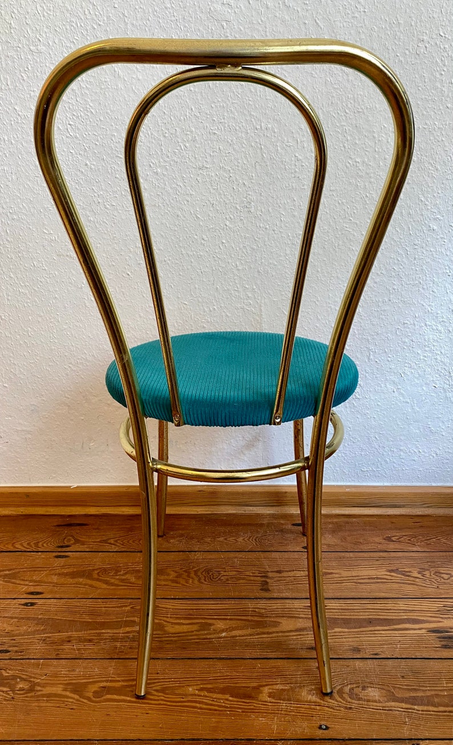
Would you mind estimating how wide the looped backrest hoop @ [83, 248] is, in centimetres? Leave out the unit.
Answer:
34.1
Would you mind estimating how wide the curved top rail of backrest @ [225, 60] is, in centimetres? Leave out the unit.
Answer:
41.1
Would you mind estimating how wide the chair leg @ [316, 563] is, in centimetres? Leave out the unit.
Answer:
1.8
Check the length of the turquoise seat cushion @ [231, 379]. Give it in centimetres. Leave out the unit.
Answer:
39.2
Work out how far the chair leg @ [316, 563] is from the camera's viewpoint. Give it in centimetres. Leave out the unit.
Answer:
105.4
